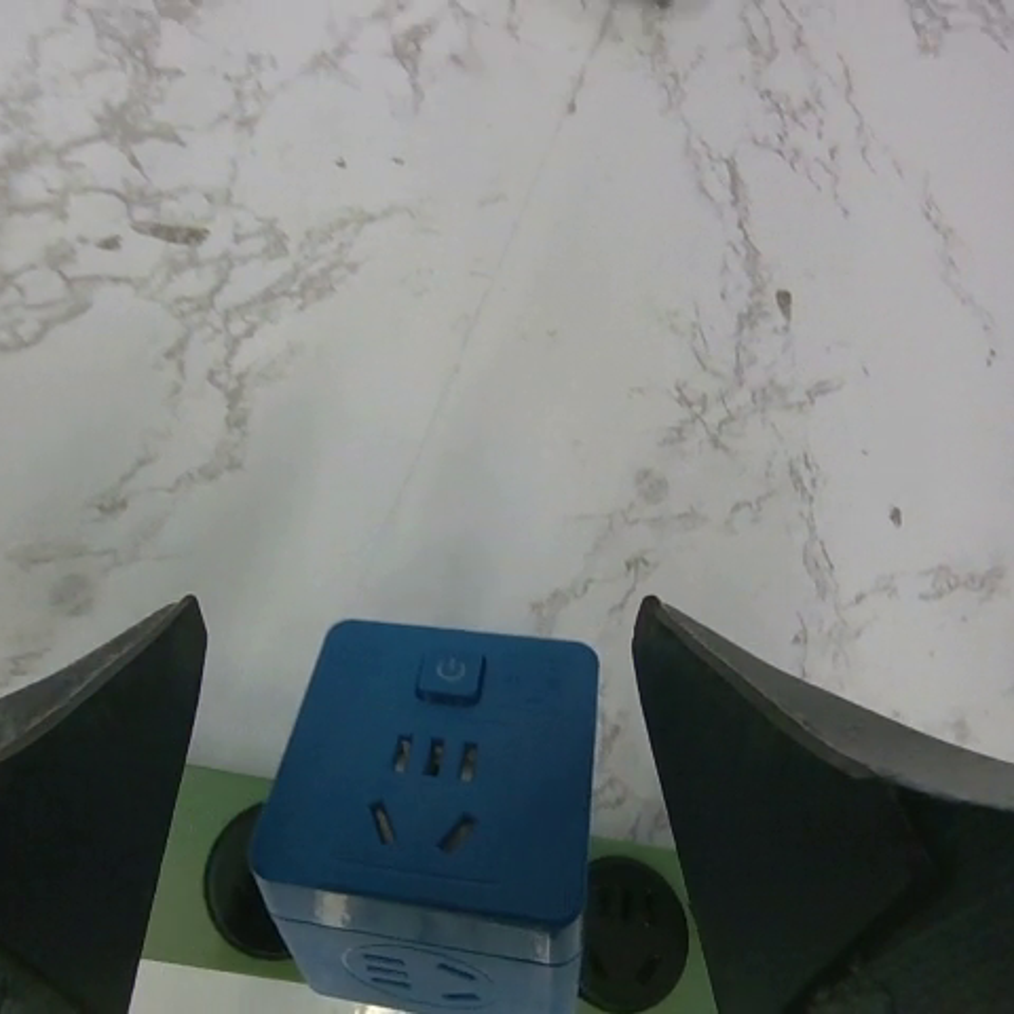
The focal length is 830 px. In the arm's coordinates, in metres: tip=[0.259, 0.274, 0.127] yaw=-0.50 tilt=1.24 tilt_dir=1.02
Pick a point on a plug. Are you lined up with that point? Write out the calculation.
Plug: at (432, 793)
Going straight down, the gripper lands at: (400, 651)
Offset right in the image: about 0.004 m
Offset up in the image: about -0.028 m
Image right, in the arm's axes = (cos(yaw), sin(yaw)) = (cos(-0.50), sin(-0.50)) = (0.878, -0.479)
Image up, in the arm's axes = (-sin(yaw), cos(yaw)) = (0.479, 0.878)
Move = offset right * image right + offset up * image up = 0.004 * (0.878, -0.479) + (-0.028) * (0.479, 0.878) = (-0.010, -0.027) m
New position = tip + move = (0.259, 0.274) + (-0.010, -0.027) = (0.249, 0.247) m
Distance to move = sqrt((-0.010)^2 + (-0.027)^2) = 0.029 m
Lined up (within 0.02 m)? 0.029 >= 0.02, so no
